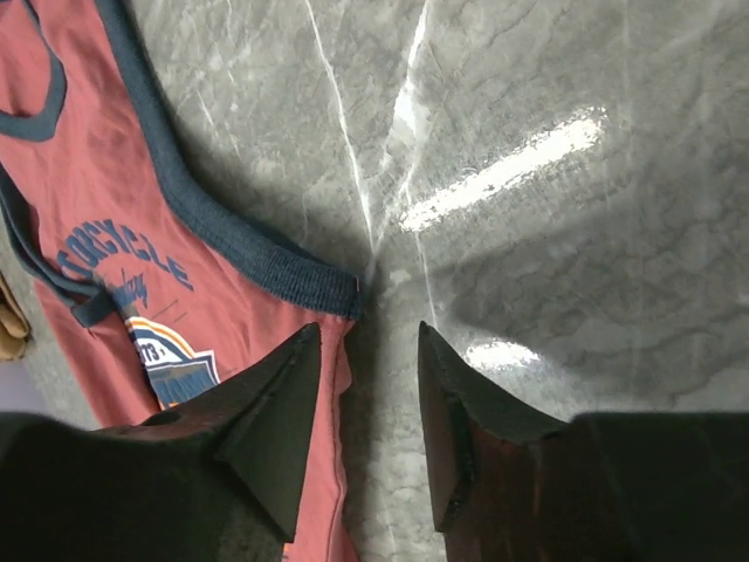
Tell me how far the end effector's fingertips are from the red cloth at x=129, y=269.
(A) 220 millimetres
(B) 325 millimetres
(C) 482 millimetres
A
